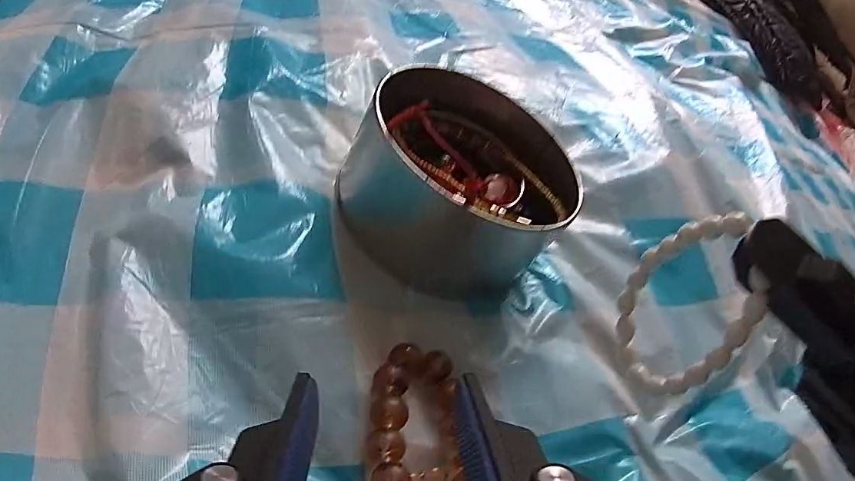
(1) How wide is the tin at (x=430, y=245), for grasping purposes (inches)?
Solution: 3.4 in
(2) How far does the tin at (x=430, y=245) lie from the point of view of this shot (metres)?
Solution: 0.175 m
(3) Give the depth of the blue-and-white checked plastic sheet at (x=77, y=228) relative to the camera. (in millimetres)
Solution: 158 mm
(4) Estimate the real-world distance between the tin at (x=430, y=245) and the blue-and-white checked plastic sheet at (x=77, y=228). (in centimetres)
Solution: 13.9 cm
